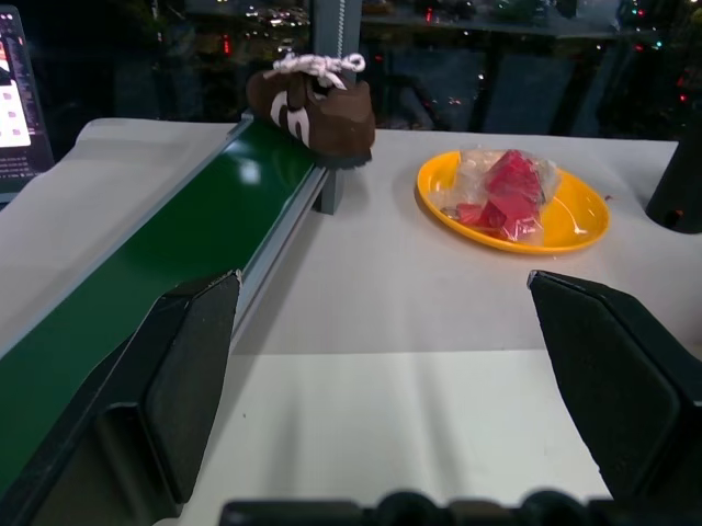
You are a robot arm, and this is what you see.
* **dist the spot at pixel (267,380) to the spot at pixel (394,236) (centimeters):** 19
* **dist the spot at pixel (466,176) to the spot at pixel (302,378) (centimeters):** 27
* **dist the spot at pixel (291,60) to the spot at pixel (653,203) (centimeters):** 39
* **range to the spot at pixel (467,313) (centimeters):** 33
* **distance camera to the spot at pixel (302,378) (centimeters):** 27
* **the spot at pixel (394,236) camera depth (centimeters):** 40
